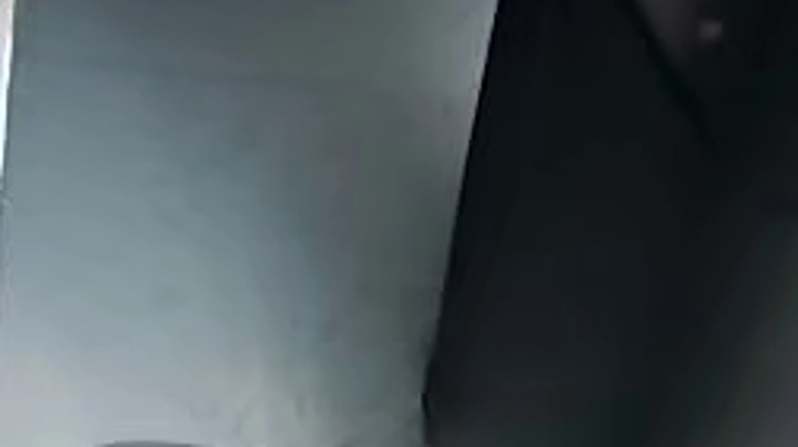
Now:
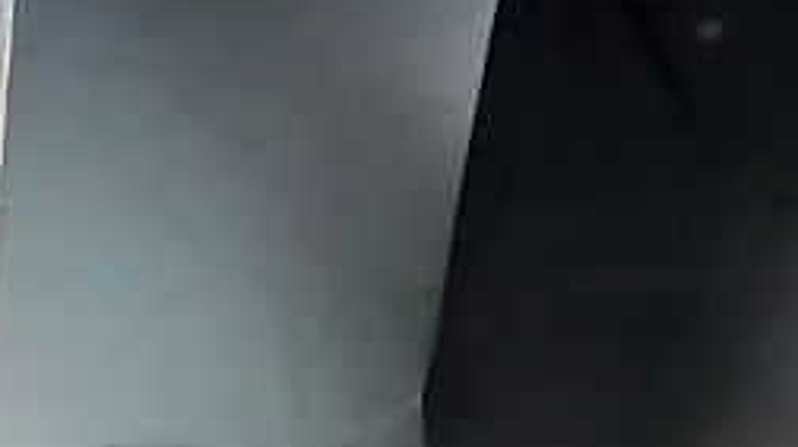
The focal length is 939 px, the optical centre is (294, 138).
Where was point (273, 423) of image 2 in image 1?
moved
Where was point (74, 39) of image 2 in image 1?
moved
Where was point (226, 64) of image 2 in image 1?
moved
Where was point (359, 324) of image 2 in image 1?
moved
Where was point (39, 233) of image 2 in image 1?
moved
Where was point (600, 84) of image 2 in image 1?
on the gripper
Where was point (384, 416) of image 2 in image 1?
moved
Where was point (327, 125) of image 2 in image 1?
moved
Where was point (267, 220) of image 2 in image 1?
moved
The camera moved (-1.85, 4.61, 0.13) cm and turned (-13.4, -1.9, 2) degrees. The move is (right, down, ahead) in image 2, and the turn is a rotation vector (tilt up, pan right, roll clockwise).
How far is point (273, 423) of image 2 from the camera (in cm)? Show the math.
Same point in image 1: it moved, so can't triangulate
Depth by eye ≈ 8.5 cm
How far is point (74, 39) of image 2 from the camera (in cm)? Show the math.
Same point in image 1: it moved, so can't triangulate
Depth by eye ≈ 8.0 cm
